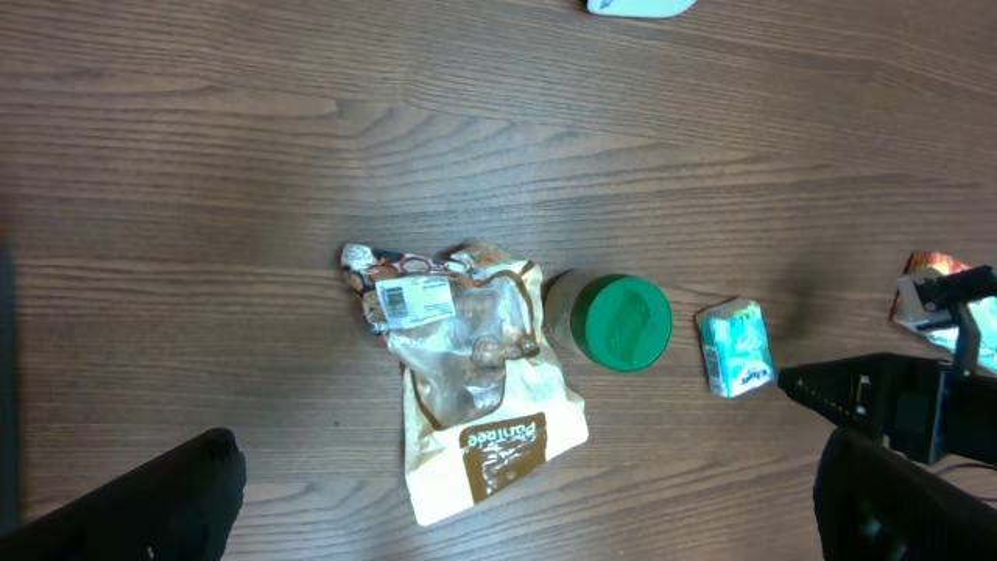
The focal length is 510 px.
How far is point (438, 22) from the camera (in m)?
0.376
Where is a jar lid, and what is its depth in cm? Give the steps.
Pixel: (620, 312)
Edge pixels: (577, 299), (667, 344)
Apparent size = sqrt((667 - 577)^2 + (344 - 299)^2) = 101 px
True size ≈ 7.1 cm
Depth = focal length * true size / apparent size = 510 * 7.1 / 101 = 35.9 cm
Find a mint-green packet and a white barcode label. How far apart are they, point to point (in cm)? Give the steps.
Mint-green packet: at (732, 324), depth ≈ 42.8 cm
White barcode label: at (416, 298), depth ≈ 34.7 cm
Offset across the image ≈ 25.6 cm
Depth offset = 42.8 - 34.7 = 8.1 cm
Distance = sqrt(offset across the image^2 + depth offset^2) = sqrt(25.6^2 + 8.1^2) = 26.9 cm
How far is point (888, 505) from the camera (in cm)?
7.5
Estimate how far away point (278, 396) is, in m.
0.371
